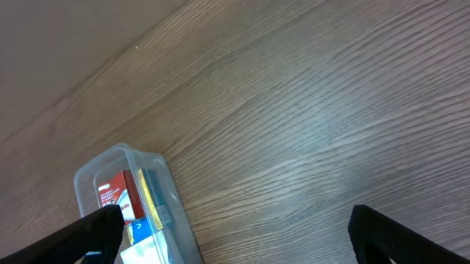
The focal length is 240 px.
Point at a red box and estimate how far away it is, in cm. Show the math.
Location: (118, 193)
Endpoints: (112, 178), (127, 223)
Size in the image = √((127 - 112)² + (223 - 178)²) = 47 px
True size ≈ 8.1 cm
Distance from the camera = focal length · true size / size in the image = 240 · 8.1 / 47 = 41.4 cm
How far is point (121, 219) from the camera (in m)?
0.10
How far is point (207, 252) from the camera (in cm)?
40.4
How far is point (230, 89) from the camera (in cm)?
42.5
